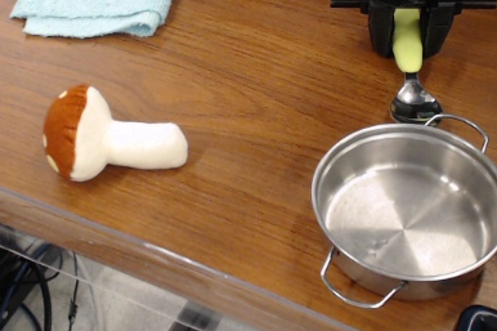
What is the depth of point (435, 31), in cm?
48.6
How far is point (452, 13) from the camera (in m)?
0.472
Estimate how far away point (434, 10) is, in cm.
47.5
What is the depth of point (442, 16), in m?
0.474
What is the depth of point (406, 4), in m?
0.481
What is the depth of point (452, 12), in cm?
47.1
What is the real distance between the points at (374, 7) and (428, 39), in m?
0.056
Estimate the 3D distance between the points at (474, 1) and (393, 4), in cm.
4.9
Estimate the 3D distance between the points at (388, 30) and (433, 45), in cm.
3.3
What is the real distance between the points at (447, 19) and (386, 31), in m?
0.037
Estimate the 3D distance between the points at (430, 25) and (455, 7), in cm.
3.0
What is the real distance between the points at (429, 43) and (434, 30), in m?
0.017
